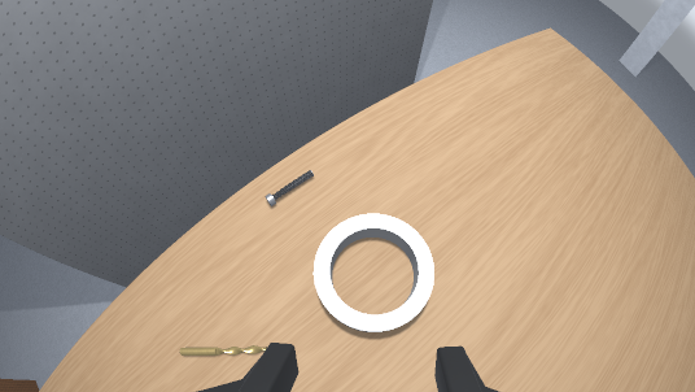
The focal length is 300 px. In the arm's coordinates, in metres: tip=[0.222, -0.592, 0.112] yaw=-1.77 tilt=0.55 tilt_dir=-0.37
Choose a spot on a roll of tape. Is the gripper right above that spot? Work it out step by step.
Roll of tape: pixel (386, 233)
Spot straight below the gripper: (360, 348)
Gap right in the image: about 0.022 m
Gap up in the image: about 0.104 m
Image right, in the arm's axes = (cos(yaw), sin(yaw)) = (cos(-1.77), sin(-1.77)) = (-0.198, -0.980)
Image up, in the arm's axes = (-sin(yaw), cos(yaw)) = (0.980, -0.198)
Move = gap right * image right + gap up * image up = 0.022 * (-0.198, -0.980) + 0.104 * (0.980, -0.198) = (0.098, -0.042) m
New position = tip + move = (0.222, -0.592) + (0.098, -0.042) = (0.320, -0.634) m
Length of the move = sqrt(0.098^2 + (-0.042)^2) = 0.107 m
Lined up (within 0.02 m)? 0.107 >= 0.02, so no
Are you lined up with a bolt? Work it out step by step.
Bolt: pixel (289, 187)
Spot straight below the gripper: (360, 348)
Gap right in the image: about -0.076 m
Gap up in the image: about 0.153 m
Image right, in the arm's axes = (cos(yaw), sin(yaw)) = (cos(-1.77), sin(-1.77)) = (-0.198, -0.980)
Image up, in the arm's axes = (-sin(yaw), cos(yaw)) = (0.980, -0.198)
Move = gap right * image right + gap up * image up = -0.076 * (-0.198, -0.980) + 0.153 * (0.980, -0.198) = (0.165, 0.044) m
New position = tip + move = (0.222, -0.592) + (0.165, 0.044) = (0.387, -0.548) m
Length of the move = sqrt(0.165^2 + 0.044^2) = 0.171 m
Lined up (within 0.02 m)? 0.171 >= 0.02, so no
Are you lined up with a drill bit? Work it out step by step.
Drill bit: pixel (219, 351)
Spot straight below the gripper: (360, 348)
Gap right in the image: about -0.130 m
Gap up in the image: about -0.011 m
Image right, in the arm's axes = (cos(yaw), sin(yaw)) = (cos(-1.77), sin(-1.77)) = (-0.198, -0.980)
Image up, in the arm's axes = (-sin(yaw), cos(yaw)) = (0.980, -0.198)
Move = gap right * image right + gap up * image up = -0.130 * (-0.198, -0.980) + (-0.011) * (0.980, -0.198) = (0.015, 0.130) m
New position = tip + move = (0.222, -0.592) + (0.015, 0.130) = (0.237, -0.462) m
Length of the move = sqrt(0.015^2 + 0.130^2) = 0.131 m
Lined up (within 0.02 m)? 0.131 >= 0.02, so no
